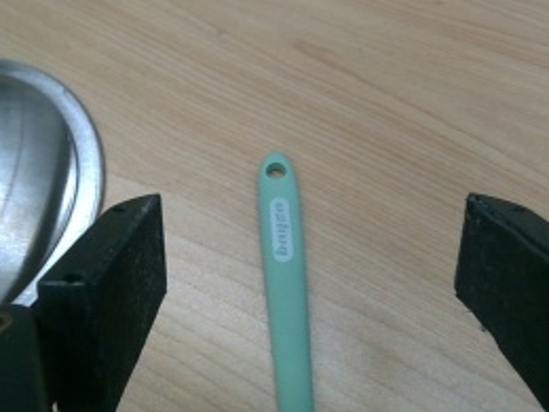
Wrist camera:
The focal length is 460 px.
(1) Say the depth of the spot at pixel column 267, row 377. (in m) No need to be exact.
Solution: roughly 0.15 m
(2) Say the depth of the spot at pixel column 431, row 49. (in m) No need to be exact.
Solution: roughly 0.21 m
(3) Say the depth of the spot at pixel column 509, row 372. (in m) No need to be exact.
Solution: roughly 0.15 m
